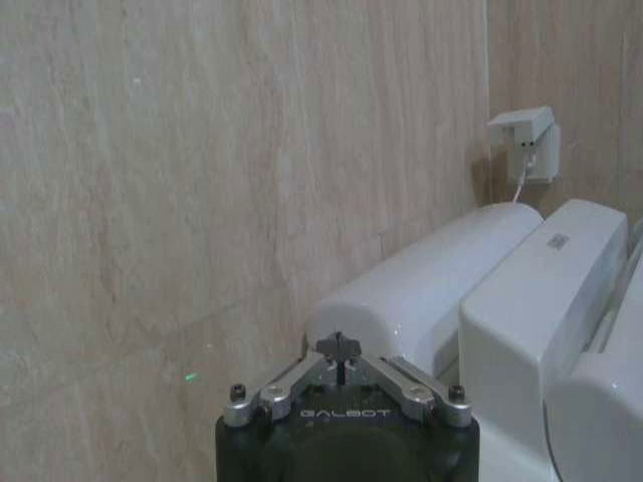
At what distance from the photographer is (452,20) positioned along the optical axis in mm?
696

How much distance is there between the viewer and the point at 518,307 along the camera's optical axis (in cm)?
28.4

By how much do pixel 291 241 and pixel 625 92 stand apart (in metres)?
0.731

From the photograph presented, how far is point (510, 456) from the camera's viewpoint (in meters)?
0.255

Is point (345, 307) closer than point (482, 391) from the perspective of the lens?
No

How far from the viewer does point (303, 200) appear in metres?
0.440

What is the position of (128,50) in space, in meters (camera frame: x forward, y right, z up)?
(0.293, -0.182, 0.136)

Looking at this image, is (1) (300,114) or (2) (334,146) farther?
(2) (334,146)

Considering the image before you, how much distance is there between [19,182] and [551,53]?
0.934 meters

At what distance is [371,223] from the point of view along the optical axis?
0.540 m

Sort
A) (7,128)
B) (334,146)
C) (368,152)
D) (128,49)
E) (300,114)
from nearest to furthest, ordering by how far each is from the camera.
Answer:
(7,128) → (128,49) → (300,114) → (334,146) → (368,152)

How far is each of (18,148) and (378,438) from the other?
0.308m

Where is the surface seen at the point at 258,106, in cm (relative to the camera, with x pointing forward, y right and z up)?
(38.6, -8.2, 12.7)

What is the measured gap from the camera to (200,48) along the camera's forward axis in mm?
337

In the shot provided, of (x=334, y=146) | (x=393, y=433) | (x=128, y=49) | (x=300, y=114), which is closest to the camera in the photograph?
(x=393, y=433)

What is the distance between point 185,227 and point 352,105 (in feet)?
0.937

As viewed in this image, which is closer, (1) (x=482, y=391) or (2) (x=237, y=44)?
(1) (x=482, y=391)

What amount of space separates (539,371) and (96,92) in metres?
0.398

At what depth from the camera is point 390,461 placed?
10.8 cm

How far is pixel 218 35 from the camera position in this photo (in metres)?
0.349

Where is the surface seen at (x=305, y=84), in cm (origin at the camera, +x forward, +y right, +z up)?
(43.3, -2.9, 16.4)

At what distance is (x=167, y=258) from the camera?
0.323m

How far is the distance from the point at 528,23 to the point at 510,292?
685mm
